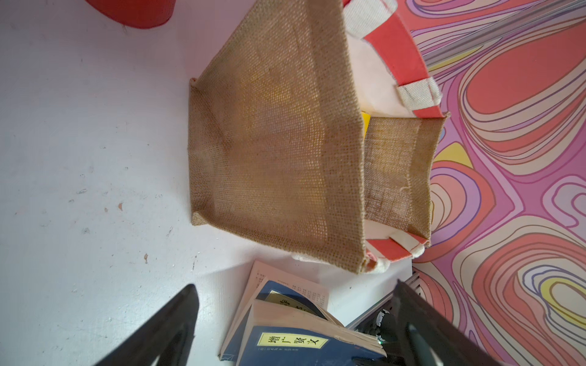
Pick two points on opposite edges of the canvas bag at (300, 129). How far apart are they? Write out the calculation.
Actual size ~ 32.7 cm
Opposite edges: (189, 116), (436, 145)
Size in the image = sqrt((436 - 189)**2 + (145 - 116)**2) = 249 px
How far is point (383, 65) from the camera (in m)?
0.216
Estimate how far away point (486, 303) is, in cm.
63.0
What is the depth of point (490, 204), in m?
0.625
